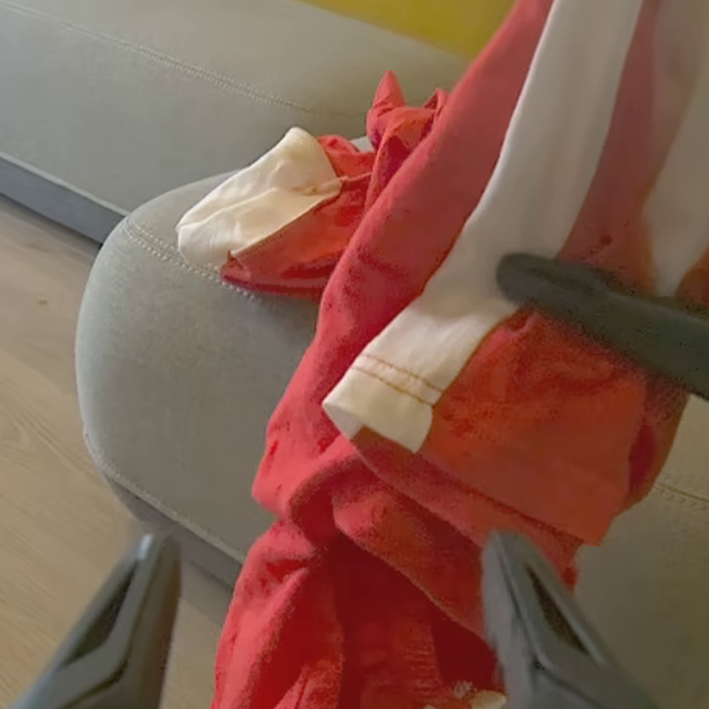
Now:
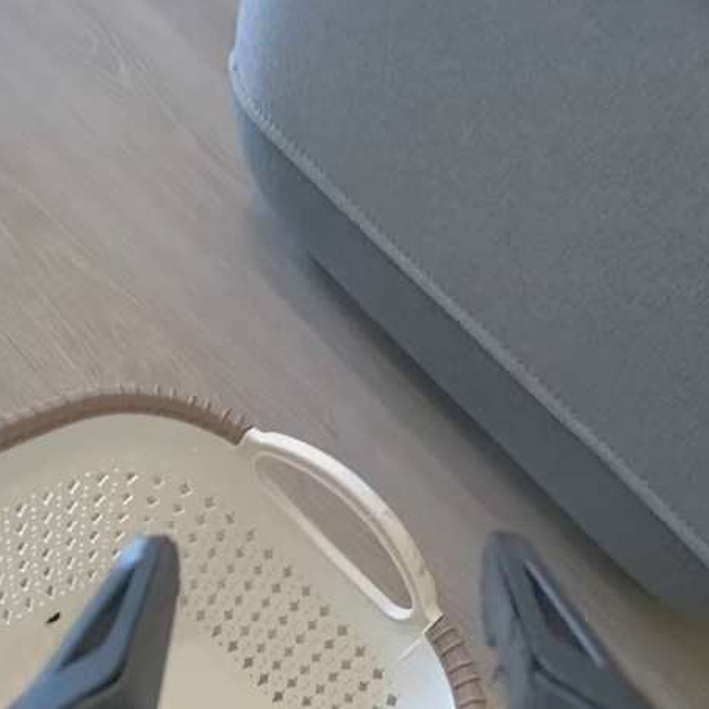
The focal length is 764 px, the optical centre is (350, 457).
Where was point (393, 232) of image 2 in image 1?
[217, 530]
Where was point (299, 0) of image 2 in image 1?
[107, 390]
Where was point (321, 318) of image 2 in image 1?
[203, 594]
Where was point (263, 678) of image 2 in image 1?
out of view
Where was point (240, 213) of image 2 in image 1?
[127, 525]
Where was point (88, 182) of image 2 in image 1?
[0, 536]
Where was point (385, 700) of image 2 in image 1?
out of view
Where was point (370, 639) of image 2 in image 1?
out of view
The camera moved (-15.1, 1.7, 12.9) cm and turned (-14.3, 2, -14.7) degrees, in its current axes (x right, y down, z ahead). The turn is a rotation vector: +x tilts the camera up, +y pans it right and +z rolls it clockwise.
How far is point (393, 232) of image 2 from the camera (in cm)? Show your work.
Same point in image 1: (217, 530)
Lens distortion: small
With the camera's turn undone = (217, 530) rotated by (14.3, -2, 14.7) degrees = (198, 299)
Shift in x = 198 − 393 = -195 px
Pixels from centre = 198 − 350 = -152 px
Depth = (focal length × move right − pixels from centre × move ahead) / shift = (764 × (-15.1) − (-152) × 12.9) / (-195) = (-11536.4 − (-1960.8)) / (-195) = -9575.6 / (-195) = 49.1 cm
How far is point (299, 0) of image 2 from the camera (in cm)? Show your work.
Same point in image 1: (107, 390)
Lens distortion: small
With the camera's turn undone = (107, 390) rotated by (14.3, -2, 14.7) degrees = (113, 120)
Shift in x = 113 − 299 = -186 px
Pixels from centre = 113 − 350 = -237 px
Depth = (focal length × move right − pixels from centre × move ahead) / shift = (764 × (-15.1) − (-237) × 12.9) / (-186) = (-11536.4 − (-3057.3)) / (-186) = -8479.1 / (-186) = 45.6 cm
